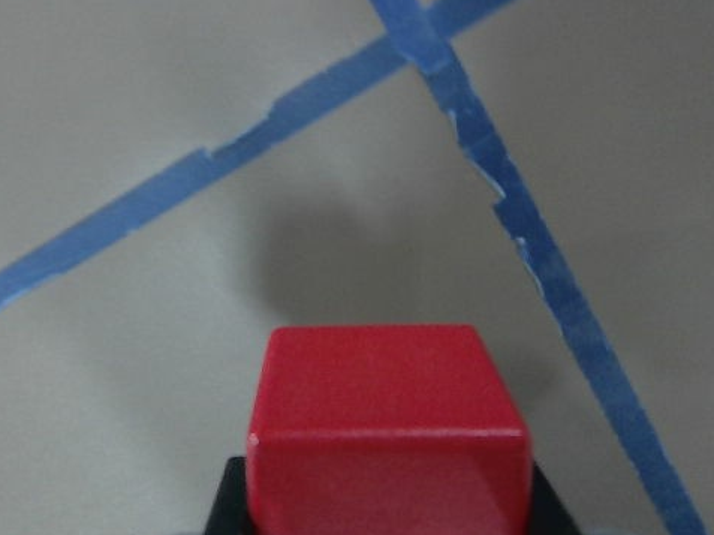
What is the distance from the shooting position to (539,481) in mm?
142

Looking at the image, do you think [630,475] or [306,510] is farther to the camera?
[630,475]

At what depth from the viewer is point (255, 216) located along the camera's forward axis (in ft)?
0.620

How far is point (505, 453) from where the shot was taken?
0.126 meters

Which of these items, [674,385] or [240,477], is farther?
[674,385]

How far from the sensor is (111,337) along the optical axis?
0.664 feet

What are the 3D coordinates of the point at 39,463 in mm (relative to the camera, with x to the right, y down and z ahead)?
(-100, 62, 216)

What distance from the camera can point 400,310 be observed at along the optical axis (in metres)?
0.194

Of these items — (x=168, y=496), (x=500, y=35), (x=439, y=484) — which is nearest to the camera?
(x=439, y=484)

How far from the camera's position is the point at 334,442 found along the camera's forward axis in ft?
0.412

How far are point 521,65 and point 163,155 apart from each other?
0.096m

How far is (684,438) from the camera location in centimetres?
19.8

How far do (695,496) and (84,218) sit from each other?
0.622 ft

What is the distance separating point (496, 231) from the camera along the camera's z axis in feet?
0.609

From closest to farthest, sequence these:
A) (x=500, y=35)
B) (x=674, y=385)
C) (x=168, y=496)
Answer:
(x=500, y=35) → (x=674, y=385) → (x=168, y=496)

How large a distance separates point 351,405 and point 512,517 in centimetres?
3.5

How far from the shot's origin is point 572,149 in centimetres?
17.8

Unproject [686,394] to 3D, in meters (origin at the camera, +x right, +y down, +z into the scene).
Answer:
(0.089, 0.034, 0.195)

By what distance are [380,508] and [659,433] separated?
10.6cm

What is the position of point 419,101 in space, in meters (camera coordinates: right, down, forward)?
(0.016, -0.043, 0.178)

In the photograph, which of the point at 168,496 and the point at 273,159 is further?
the point at 168,496

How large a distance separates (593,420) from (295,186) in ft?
0.345

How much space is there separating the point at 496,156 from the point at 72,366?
13.7 centimetres
